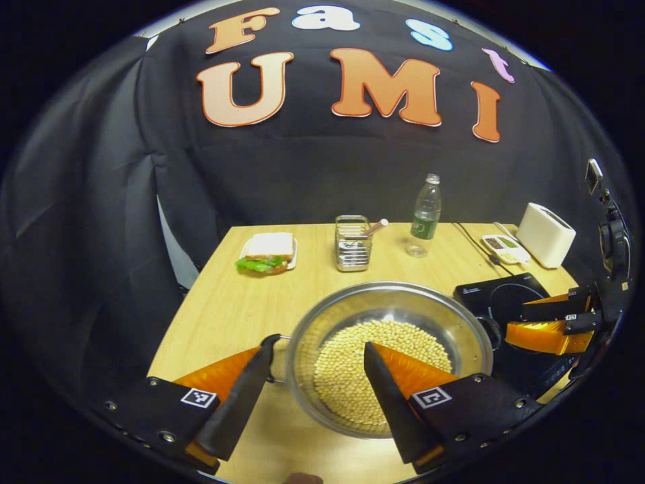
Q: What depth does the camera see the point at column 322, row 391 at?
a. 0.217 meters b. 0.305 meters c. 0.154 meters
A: a
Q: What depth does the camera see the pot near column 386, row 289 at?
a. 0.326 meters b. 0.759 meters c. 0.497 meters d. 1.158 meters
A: a
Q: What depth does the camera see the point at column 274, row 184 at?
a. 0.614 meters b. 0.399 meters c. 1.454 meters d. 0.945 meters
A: a
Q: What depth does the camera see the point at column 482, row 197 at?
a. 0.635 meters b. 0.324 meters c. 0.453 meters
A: a
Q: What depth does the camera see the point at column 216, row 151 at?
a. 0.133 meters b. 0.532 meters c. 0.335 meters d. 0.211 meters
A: b
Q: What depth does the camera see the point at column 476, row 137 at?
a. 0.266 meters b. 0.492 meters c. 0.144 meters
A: b
